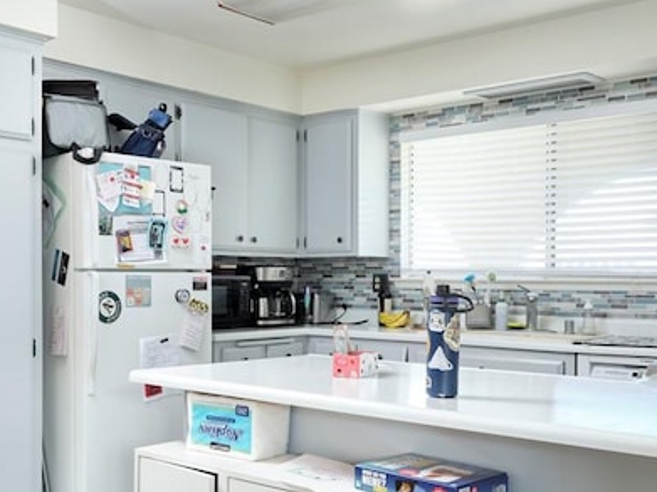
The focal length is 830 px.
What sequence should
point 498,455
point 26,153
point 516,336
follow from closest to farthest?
point 498,455
point 26,153
point 516,336

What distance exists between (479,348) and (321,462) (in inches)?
86.4

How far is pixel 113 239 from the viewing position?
3605 millimetres

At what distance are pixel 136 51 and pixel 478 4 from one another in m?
1.76

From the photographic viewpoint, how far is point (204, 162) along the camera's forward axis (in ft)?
15.6

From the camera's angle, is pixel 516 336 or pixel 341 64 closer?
pixel 516 336

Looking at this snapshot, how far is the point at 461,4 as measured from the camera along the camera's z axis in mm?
4122

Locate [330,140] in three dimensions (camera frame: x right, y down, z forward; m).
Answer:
(0.01, -0.67, 5.29)

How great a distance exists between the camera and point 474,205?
5.10 m

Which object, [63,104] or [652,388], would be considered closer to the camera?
[652,388]

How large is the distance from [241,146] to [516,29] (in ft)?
5.51

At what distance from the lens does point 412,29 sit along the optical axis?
14.8 ft

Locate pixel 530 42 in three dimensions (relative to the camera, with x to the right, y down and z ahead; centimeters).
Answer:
(105, -106, 447)

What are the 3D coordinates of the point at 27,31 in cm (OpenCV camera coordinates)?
(-128, -91, 350)

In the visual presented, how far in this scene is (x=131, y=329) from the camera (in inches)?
145

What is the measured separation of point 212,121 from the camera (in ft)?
15.8

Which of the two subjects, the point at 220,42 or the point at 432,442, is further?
the point at 220,42

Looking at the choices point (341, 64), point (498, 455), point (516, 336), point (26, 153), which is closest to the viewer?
point (498, 455)

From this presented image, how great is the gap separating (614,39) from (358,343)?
2.05m

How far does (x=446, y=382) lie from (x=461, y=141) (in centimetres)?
335

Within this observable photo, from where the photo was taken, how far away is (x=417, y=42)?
4.79 m

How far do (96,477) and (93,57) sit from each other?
205 centimetres

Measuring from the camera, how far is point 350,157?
519 centimetres
